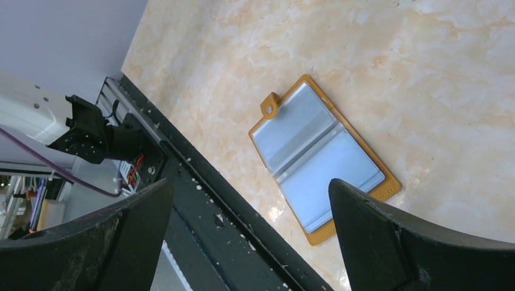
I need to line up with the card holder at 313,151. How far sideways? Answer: right by 6.2 cm
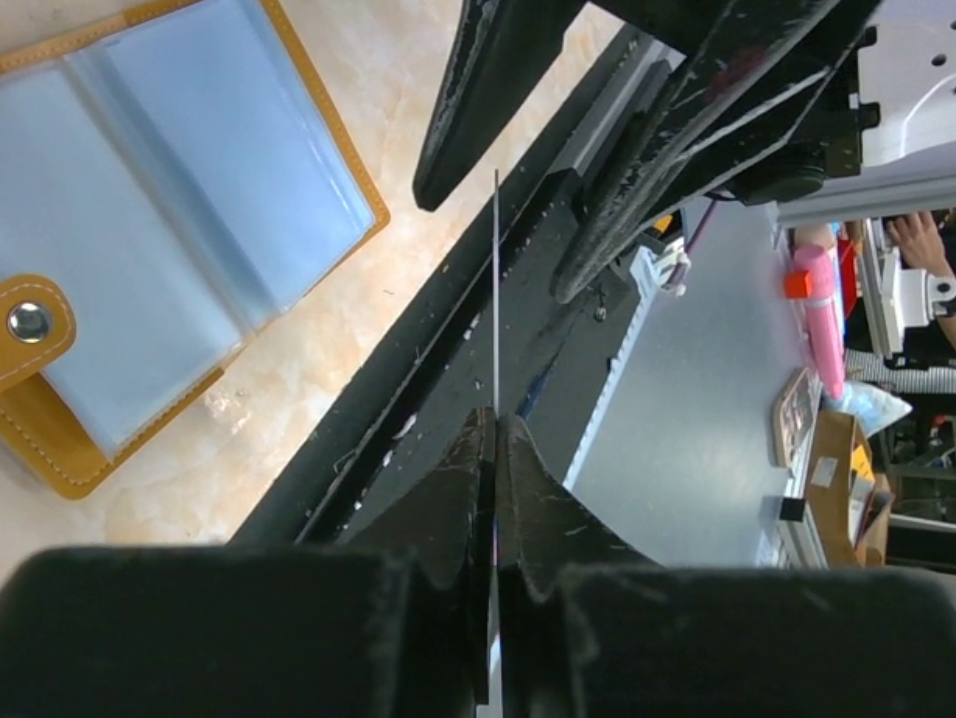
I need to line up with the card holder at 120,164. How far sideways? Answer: left by 10.6 cm
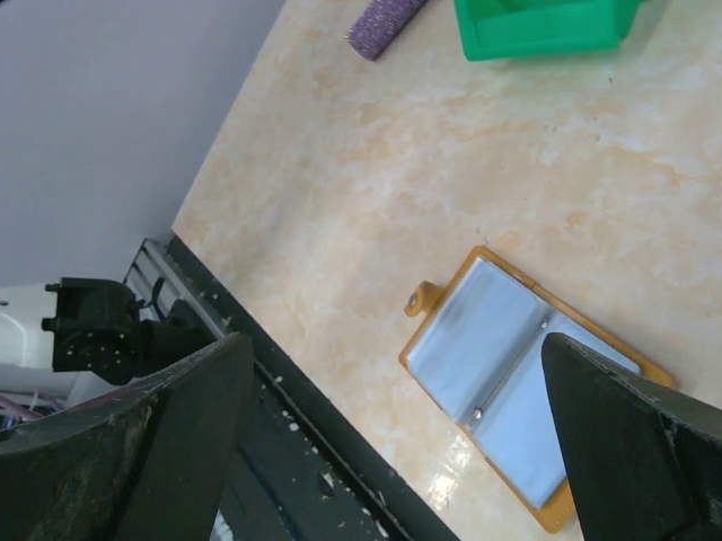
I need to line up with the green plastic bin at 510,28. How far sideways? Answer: right by 7.5 cm
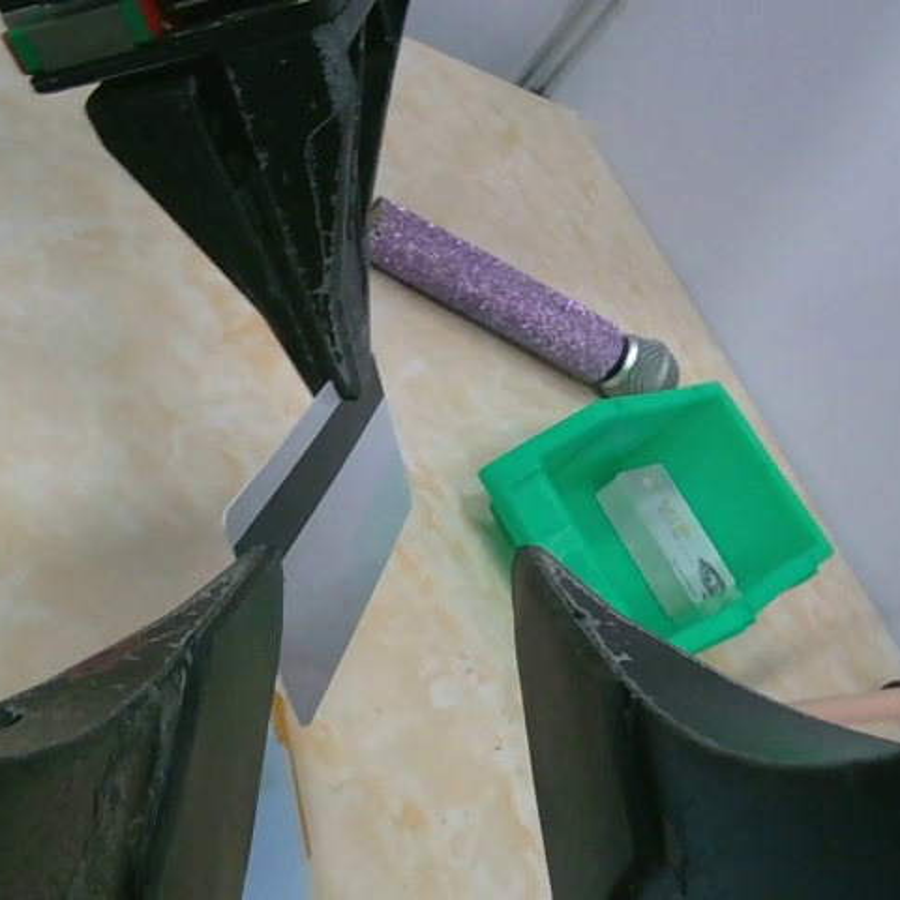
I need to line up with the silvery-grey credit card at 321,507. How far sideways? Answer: left by 1.7 cm
